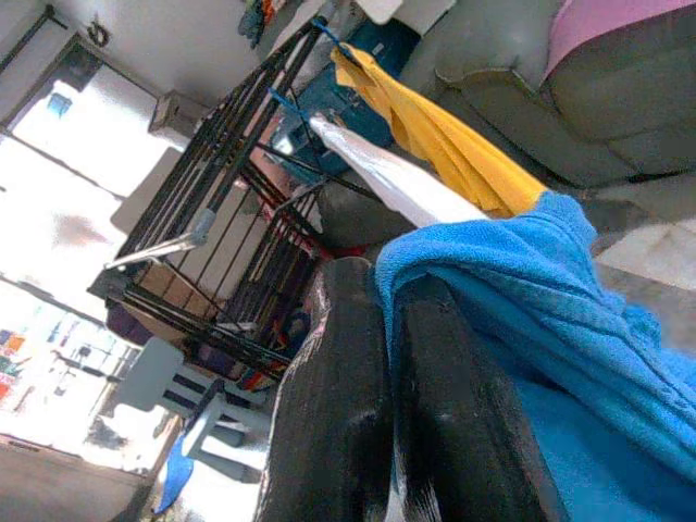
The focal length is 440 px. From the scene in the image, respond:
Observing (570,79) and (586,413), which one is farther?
(570,79)

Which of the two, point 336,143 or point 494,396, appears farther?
point 336,143

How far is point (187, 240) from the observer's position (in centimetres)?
60.3

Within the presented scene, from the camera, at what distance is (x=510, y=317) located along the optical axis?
9.0 centimetres

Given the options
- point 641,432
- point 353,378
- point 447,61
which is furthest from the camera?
point 447,61

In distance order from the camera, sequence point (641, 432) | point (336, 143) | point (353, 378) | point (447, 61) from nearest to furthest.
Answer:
1. point (353, 378)
2. point (641, 432)
3. point (336, 143)
4. point (447, 61)

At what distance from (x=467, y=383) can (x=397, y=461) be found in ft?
0.063

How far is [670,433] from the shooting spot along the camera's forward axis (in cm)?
8.3

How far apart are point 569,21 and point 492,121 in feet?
0.774

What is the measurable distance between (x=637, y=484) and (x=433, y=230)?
0.216ft

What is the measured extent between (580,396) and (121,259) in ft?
2.953

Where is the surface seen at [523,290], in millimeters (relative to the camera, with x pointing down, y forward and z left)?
(6, 87, -34)

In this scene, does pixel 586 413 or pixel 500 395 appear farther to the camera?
pixel 586 413

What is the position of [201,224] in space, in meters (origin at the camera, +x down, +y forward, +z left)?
(-0.049, 0.596, 0.202)

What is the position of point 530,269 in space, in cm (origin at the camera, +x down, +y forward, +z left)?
(0.2, 8.6, -3.5)

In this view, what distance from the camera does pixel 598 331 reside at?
0.285 feet

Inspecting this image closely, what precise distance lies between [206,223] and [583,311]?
0.572 metres

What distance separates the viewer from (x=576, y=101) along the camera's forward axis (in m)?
0.852

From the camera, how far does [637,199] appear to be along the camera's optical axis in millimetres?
1070

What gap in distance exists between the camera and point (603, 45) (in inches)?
29.79

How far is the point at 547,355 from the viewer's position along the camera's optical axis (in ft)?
0.303

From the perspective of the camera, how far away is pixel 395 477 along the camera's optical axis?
70 mm

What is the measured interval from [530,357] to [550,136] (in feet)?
3.334
